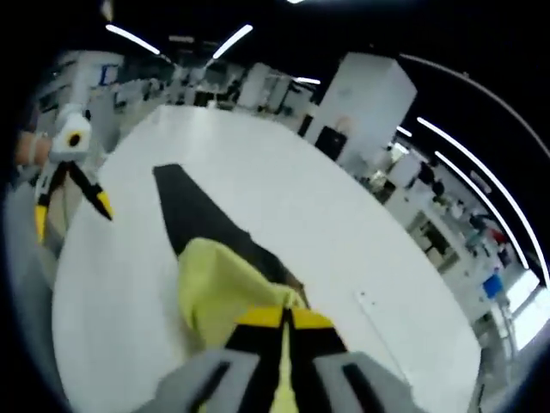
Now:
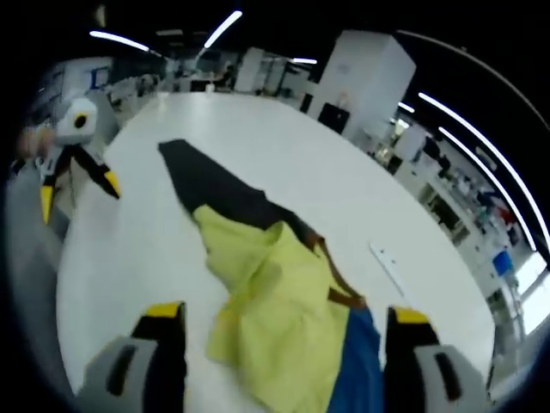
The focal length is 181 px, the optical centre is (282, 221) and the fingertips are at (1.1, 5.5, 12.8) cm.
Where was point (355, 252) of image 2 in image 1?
[335, 297]
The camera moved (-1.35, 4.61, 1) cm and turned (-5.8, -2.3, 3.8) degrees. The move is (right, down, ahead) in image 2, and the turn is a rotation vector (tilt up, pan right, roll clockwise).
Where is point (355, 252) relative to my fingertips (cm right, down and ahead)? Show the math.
Match in image 1: (335, 297)
Lens distortion: too large to triangulate
Depth by eye: about 32.1 cm
Right of the camera: about 13.8 cm
Down from the camera: about 5.8 cm
From the fingertips = (right, down, depth) - fingertips = (13.8, 5.8, 32.1) - (1.1, 5.5, 12.8) = (12.7, 0.3, 19.3) cm
Between the fingers? no
